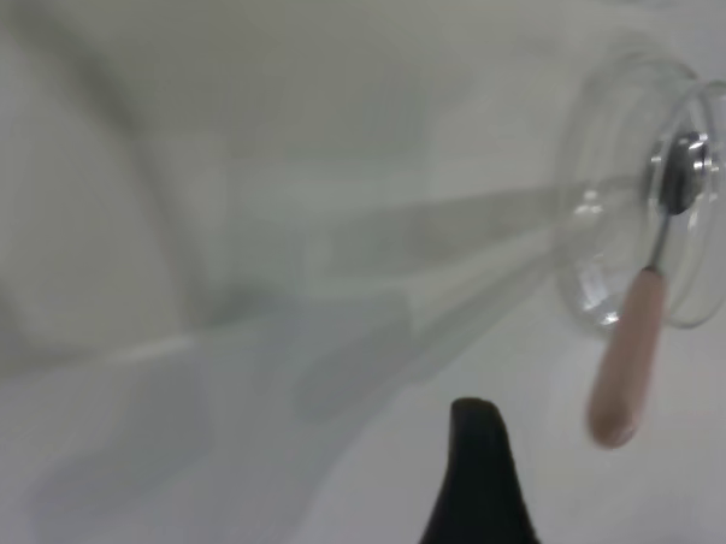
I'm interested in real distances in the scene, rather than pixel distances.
Q: How far is the spot at (697, 230) away from the spot at (301, 389)?
A: They're about 18.6 centimetres apart.
Q: Check if the spot at (697, 230) is closer to camera than the spot at (349, 532).
A: No
Q: How far from the spot at (349, 532) is the spot at (691, 34)?
A: About 20.0 centimetres.
Q: what is distance of the spot at (301, 389) to the camera
A: Depth: 16.0 centimetres.
Q: How far is the spot at (13, 34) from where the picture was taken?
A: 11.3 centimetres or so.
Q: what is distance of the spot at (154, 242) to the camera
A: It's 13.3 centimetres away.
Q: Checking: how far is the spot at (576, 248) from my camera right now?
A: 22.4 centimetres from the camera.
